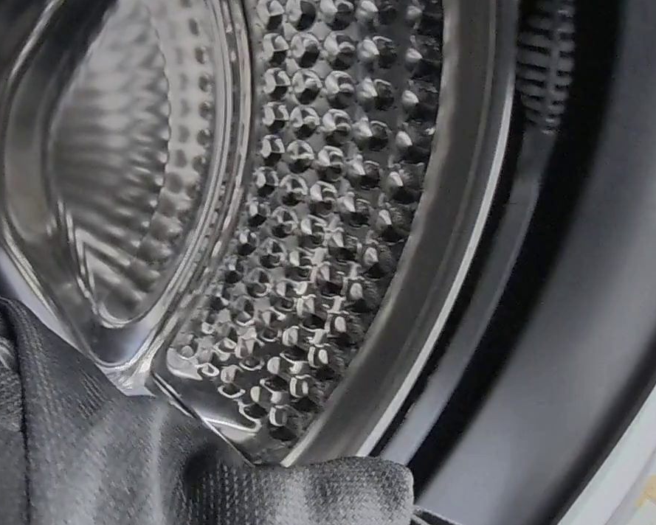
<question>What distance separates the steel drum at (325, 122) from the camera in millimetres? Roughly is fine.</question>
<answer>274 millimeters</answer>
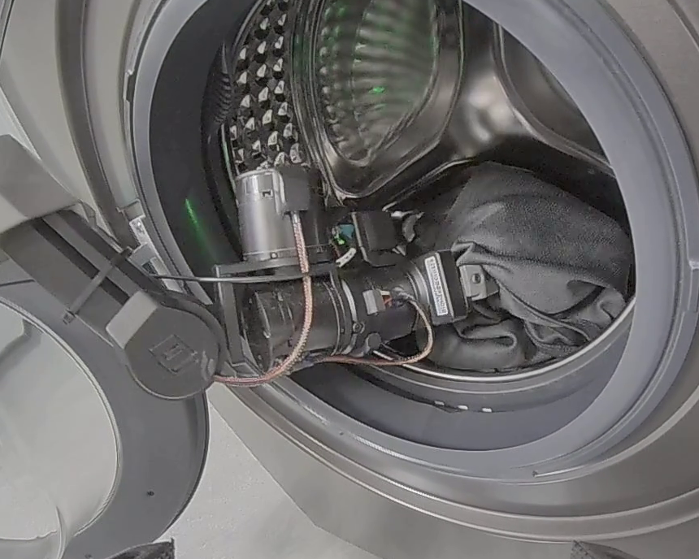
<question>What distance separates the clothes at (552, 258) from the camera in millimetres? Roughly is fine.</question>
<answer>277 millimeters</answer>
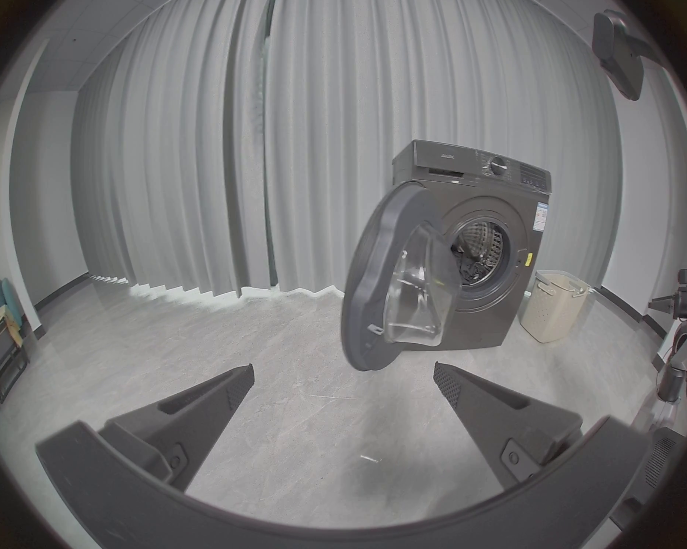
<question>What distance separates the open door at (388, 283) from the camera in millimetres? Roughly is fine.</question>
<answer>310 millimeters</answer>
